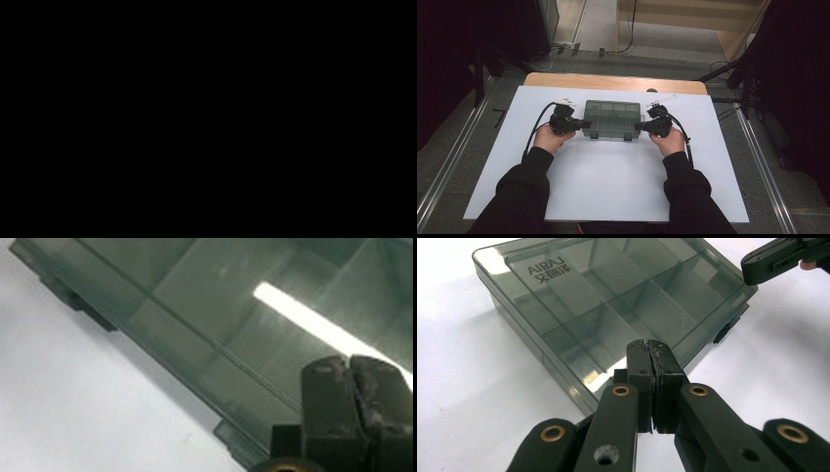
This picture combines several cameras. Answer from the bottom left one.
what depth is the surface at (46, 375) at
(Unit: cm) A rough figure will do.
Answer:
~23 cm
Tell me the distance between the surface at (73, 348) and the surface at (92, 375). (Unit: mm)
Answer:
~19 mm
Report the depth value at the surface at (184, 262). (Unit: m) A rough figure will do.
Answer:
~0.16 m
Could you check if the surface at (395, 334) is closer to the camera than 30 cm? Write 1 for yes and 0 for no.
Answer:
1
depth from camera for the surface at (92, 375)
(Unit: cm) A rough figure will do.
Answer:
~22 cm
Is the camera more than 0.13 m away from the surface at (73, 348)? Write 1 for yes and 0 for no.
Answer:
1
